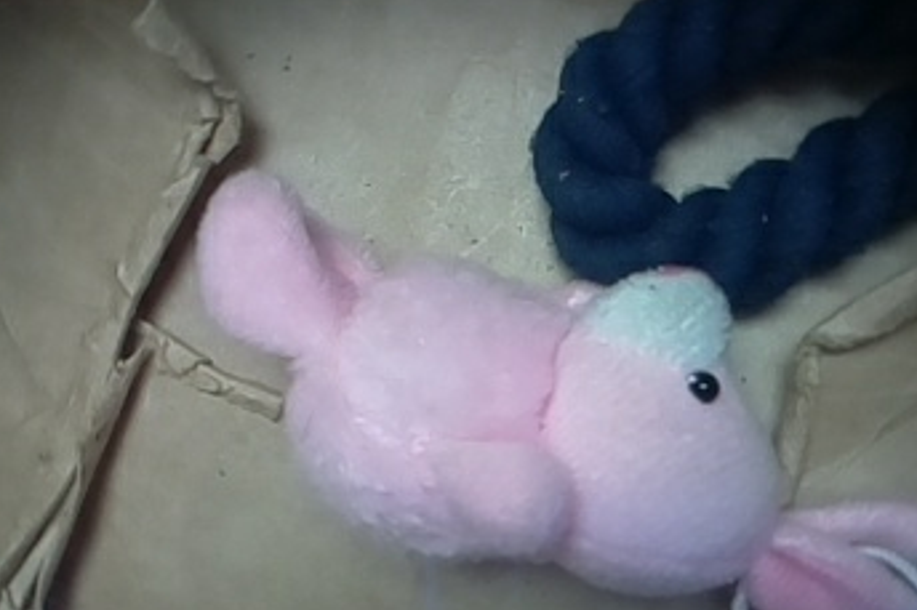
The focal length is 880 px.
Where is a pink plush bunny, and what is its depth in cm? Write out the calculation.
Position in the image: (475, 414)
Endpoints: (532, 561), (608, 289)
Span in pixels = sqrt((608 - 532)^2 + (561 - 289)^2) = 282 px
Real span: about 3.5 cm
Depth = focal length * real span / span in pixels = 880 * 3.5 / 282 = 10.9 cm
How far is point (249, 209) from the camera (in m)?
0.100
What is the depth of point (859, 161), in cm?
11.3
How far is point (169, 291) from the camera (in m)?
0.137
